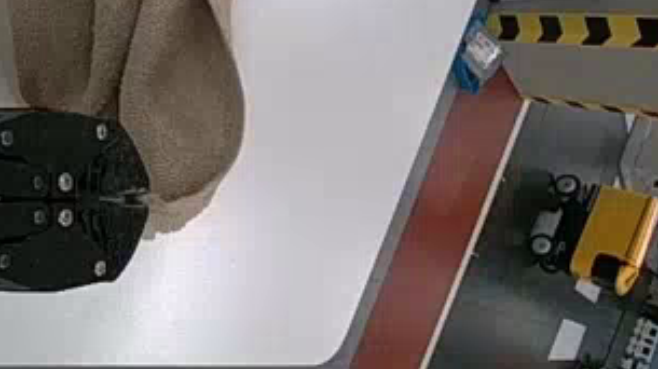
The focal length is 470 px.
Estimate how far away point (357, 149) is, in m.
0.49
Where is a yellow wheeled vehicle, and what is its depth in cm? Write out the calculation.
Position in the image: (592, 236)
Edges: (578, 276), (608, 186)
Size in the image = √((608 - 578)² + (276 - 186)²) = 95 px
True size ≈ 73.3 cm
Depth = focal length × true size / size in the image = 470 × 73.3 / 95 = 362.6 cm
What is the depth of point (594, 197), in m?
3.71
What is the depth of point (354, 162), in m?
0.49
